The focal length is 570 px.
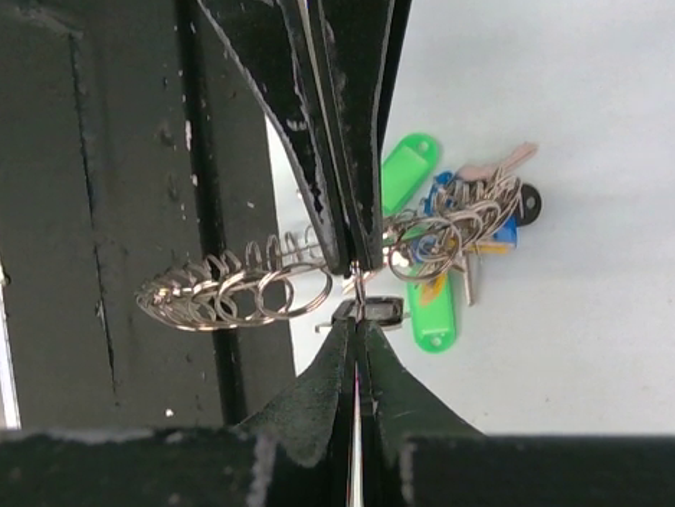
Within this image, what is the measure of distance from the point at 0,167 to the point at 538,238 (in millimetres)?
300

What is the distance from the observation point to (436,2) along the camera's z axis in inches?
11.63

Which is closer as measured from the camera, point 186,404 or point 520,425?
point 520,425

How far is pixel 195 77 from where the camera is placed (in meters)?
0.32

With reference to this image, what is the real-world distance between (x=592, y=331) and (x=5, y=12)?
1.197 feet

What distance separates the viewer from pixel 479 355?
11.72 inches

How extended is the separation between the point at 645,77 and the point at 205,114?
0.771ft

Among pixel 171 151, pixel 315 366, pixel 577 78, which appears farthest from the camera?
pixel 171 151

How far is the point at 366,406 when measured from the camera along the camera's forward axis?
0.09 m

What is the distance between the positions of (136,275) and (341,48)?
9.70 inches

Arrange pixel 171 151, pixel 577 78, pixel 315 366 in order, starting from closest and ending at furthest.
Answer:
pixel 315 366 → pixel 577 78 → pixel 171 151

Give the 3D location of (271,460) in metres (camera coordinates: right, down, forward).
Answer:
(-0.004, 0.013, 0.035)

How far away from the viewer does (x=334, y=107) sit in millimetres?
109

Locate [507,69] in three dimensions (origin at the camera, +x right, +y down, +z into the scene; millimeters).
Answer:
(89, -96, 292)

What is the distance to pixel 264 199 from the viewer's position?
1.030ft

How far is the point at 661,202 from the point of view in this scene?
28.4cm

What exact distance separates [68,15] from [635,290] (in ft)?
1.12

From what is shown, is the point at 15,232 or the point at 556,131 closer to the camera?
the point at 556,131

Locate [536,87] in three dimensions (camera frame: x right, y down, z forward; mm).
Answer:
(104, -87, 290)

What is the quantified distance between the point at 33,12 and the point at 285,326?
0.22 meters

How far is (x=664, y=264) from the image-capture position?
11.21 inches

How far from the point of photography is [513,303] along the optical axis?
0.967 feet

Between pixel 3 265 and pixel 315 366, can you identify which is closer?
pixel 315 366
